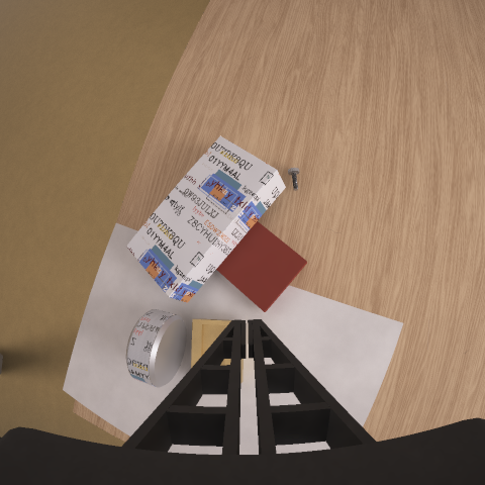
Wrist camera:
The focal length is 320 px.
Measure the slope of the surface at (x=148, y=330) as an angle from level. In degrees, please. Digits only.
33

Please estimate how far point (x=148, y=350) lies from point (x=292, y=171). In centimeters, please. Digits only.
26.1

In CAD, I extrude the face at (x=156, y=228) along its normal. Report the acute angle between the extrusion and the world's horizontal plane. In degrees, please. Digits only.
80

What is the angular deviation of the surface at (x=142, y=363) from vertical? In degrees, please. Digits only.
75

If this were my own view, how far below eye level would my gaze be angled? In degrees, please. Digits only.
73

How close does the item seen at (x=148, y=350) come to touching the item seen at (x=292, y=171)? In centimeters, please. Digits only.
19.9

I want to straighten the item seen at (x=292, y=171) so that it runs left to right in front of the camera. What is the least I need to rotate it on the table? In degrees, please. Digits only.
87

